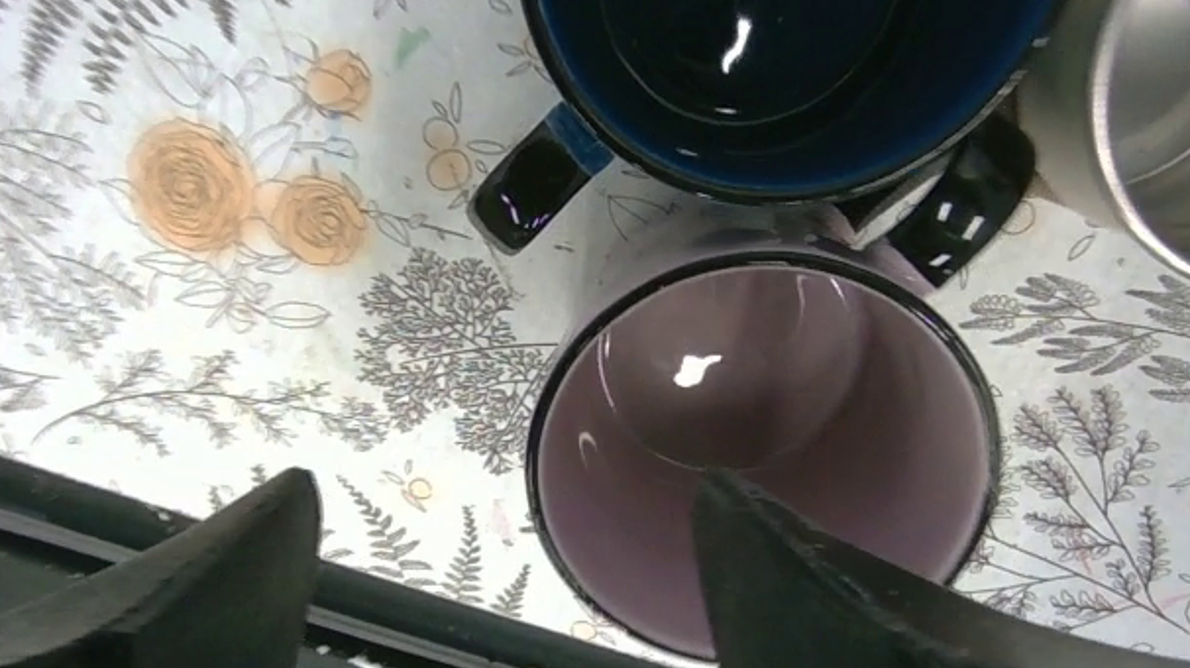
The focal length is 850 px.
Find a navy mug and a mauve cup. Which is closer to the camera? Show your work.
Navy mug: at (786, 44), depth ~ 20.8 cm
Mauve cup: at (762, 362), depth ~ 24.1 cm
Comparison: 20.8 < 24.1
Answer: navy mug
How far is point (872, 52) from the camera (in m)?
0.202
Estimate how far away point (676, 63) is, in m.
0.213
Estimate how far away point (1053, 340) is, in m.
0.229
